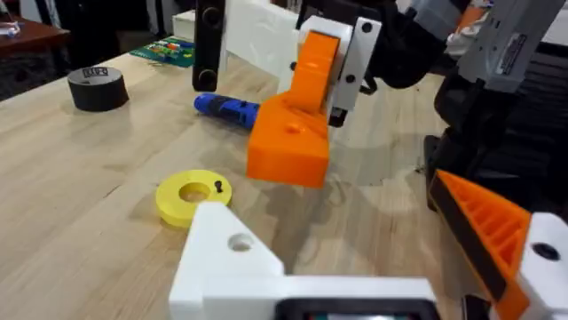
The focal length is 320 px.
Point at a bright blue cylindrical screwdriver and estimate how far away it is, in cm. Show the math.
Position in the image: (226, 107)
Opposite edges: (221, 118), (229, 96)
Size in the image = √((229 − 221)² + (118 − 96)²) = 23 px
Real size ≈ 4.0 cm
Distance = focal length × real size ÷ size in the image = 320 × 4.0 ÷ 23 = 55.7 cm
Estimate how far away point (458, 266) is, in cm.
36.0
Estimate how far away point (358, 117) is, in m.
0.632
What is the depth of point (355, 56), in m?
0.258
